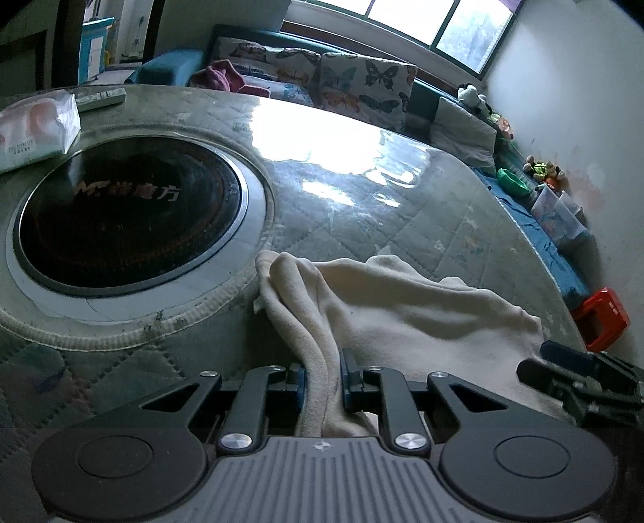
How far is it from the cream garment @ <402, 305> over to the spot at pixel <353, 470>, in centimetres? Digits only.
15.9

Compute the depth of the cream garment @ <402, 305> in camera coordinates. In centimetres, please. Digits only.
20.4

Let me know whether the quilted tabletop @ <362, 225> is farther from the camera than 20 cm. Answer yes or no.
yes

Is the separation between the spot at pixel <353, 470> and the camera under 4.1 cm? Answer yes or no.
no

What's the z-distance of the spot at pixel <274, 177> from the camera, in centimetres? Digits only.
31.1

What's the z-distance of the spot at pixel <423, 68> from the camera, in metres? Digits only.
2.182

